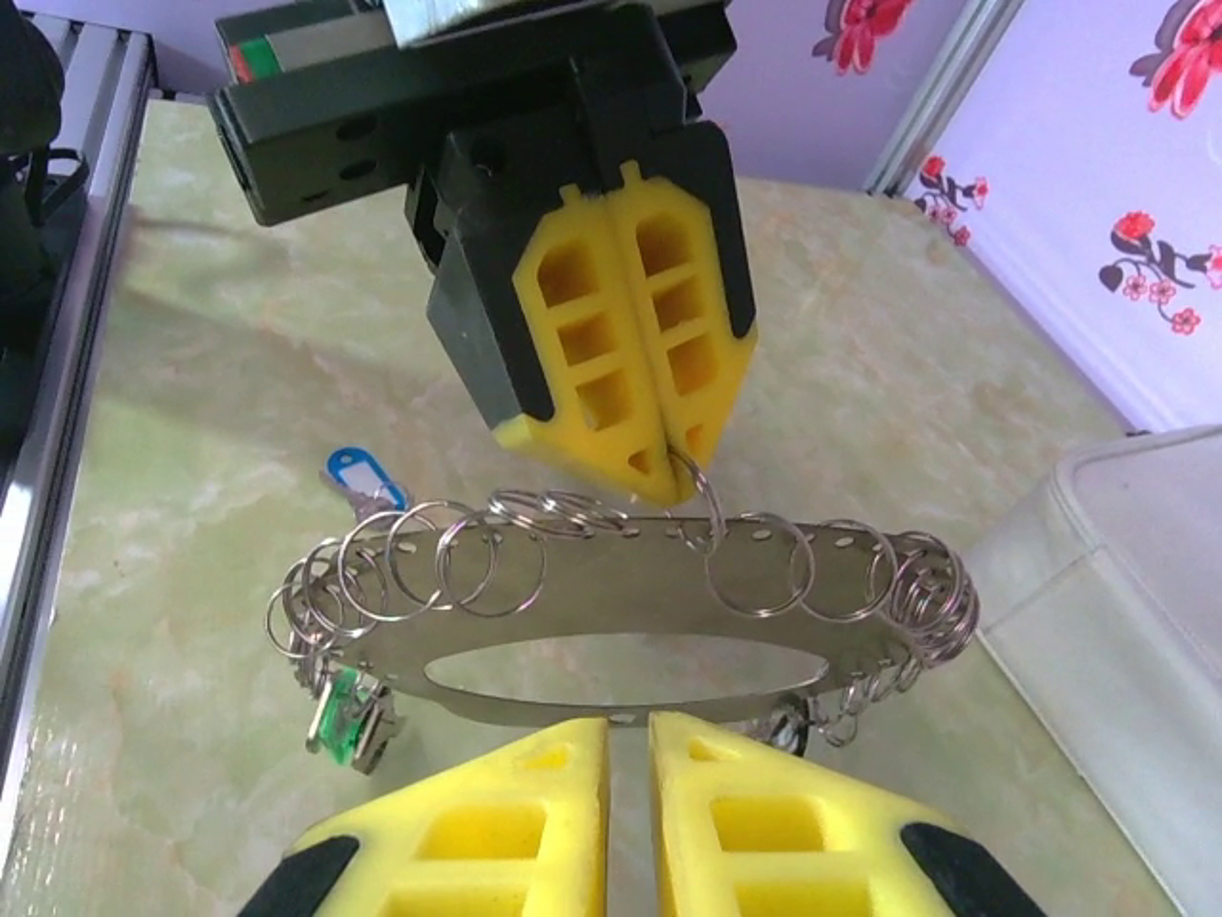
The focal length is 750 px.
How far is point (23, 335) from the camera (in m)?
0.349
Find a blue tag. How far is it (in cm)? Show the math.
Pixel: (354, 469)
Endpoints: (330, 456), (407, 495)
Apparent size = sqrt((407 - 330)^2 + (495 - 456)^2) = 86 px
Physical size: about 4.2 cm
Distance from the camera = focal length * physical size / apparent size = 750 * 4.2 / 86 = 36.6 cm
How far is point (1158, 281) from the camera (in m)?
0.600
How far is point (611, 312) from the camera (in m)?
0.130
